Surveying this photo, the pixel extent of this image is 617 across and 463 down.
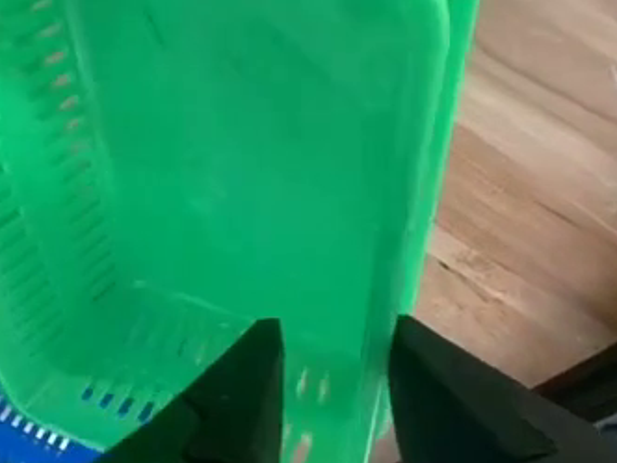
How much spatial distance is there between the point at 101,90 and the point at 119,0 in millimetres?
29

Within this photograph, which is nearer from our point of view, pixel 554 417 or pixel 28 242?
pixel 554 417

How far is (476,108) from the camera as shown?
0.558ft

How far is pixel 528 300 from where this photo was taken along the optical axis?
0.211 metres

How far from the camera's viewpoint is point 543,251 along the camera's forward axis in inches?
7.75

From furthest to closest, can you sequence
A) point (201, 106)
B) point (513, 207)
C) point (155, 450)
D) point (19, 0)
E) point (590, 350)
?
point (590, 350) → point (513, 207) → point (201, 106) → point (19, 0) → point (155, 450)

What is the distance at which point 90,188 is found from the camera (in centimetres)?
18.6

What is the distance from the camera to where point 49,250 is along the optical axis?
179 mm

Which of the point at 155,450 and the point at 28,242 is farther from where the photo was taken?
the point at 28,242

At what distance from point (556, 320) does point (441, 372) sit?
0.150 meters

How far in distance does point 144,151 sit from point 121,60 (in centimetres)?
2.9

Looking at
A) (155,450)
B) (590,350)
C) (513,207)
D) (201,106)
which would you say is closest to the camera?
(155,450)

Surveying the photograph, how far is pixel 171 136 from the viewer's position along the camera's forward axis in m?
0.172

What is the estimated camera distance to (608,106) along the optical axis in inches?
6.40

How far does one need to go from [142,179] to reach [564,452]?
0.498 ft

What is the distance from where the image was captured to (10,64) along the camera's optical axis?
5.69 inches

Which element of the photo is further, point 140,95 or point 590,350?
point 590,350

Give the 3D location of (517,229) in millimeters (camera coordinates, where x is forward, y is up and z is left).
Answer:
(193, 1, -66)

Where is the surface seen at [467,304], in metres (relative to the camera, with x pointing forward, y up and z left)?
(0.218, -0.026, -0.057)

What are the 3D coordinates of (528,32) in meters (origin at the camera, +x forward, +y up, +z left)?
(0.155, 0.050, -0.055)

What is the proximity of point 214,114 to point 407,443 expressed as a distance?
0.103 metres

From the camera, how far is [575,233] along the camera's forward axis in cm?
19.0
